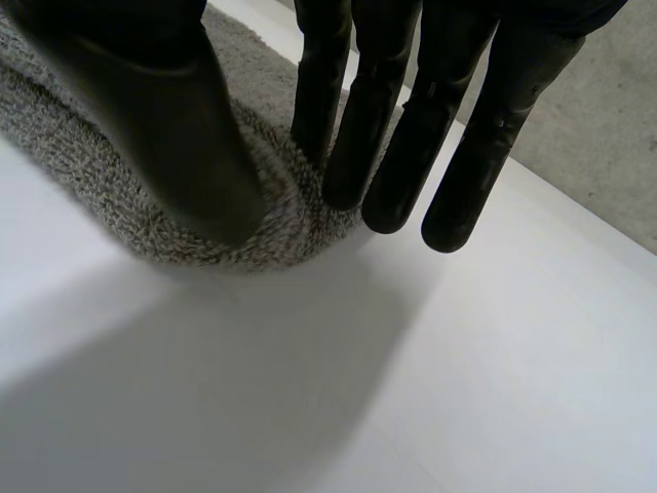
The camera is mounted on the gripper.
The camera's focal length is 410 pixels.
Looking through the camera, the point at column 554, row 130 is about 0.538 meters away.
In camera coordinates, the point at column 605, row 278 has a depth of 0.426 meters.
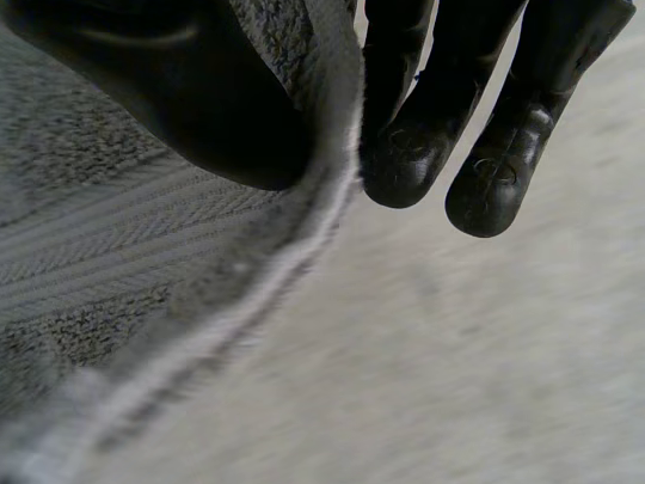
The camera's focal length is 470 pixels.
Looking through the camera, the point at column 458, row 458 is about 0.497 meters away.
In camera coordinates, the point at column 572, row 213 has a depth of 0.533 meters.
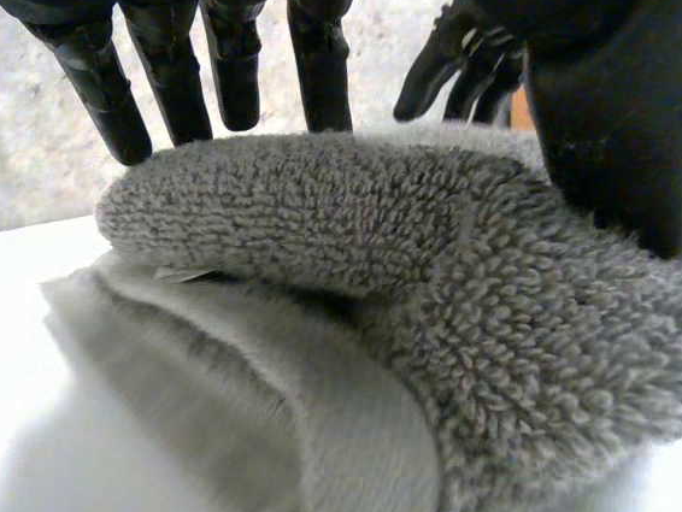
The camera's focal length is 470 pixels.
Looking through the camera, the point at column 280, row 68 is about 0.762 meters away.
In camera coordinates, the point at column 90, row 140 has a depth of 0.576 meters.
